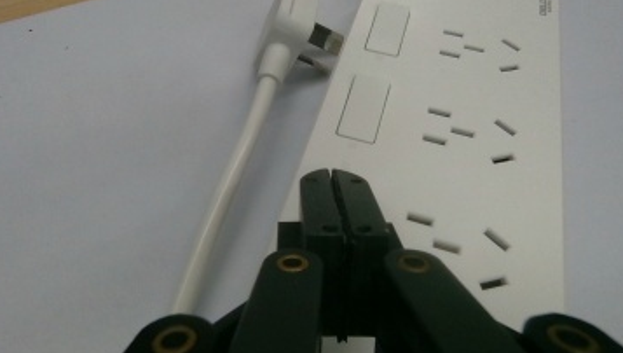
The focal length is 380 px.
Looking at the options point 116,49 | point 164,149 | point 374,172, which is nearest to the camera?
point 374,172

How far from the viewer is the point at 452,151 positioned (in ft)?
0.436

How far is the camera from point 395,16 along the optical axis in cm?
16.5

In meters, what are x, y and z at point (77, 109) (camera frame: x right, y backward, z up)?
(-0.106, -0.167, 0.031)

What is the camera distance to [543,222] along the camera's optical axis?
122 millimetres

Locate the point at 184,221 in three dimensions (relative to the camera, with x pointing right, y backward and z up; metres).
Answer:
(-0.049, -0.142, -0.017)

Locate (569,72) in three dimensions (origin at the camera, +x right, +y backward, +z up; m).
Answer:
(0.123, -0.187, 0.050)

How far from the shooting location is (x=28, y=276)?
0.424ft

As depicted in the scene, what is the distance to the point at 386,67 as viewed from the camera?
0.151m

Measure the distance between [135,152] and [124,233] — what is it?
0.036m

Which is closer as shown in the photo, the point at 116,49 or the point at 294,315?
the point at 294,315

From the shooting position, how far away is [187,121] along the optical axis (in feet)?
0.542

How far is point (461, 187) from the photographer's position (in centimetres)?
12.6

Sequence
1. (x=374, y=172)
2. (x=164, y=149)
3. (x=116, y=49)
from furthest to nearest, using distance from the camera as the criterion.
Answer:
(x=116, y=49), (x=164, y=149), (x=374, y=172)

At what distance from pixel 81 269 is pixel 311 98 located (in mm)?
117

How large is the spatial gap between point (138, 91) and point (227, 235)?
8.5 centimetres

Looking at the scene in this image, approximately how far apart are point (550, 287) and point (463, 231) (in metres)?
0.028

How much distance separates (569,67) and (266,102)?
15.0cm

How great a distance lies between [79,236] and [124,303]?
0.108ft

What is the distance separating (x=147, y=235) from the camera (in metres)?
0.139

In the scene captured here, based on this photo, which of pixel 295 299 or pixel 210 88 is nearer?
pixel 295 299

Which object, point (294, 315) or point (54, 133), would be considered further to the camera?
point (54, 133)

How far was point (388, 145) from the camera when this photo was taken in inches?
5.23
